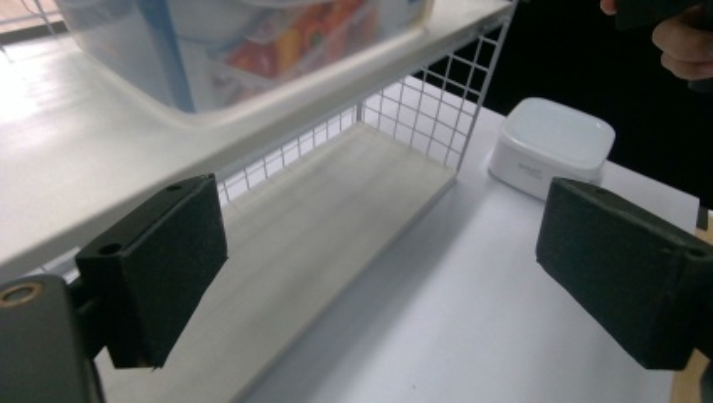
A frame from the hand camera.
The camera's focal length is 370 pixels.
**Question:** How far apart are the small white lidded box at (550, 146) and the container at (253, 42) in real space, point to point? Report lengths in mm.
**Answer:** 364

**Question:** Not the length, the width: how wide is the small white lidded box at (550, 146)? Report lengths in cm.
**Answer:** 11.0

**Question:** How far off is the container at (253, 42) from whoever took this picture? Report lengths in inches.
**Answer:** 5.5

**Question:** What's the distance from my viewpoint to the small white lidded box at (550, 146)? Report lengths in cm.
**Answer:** 40.1

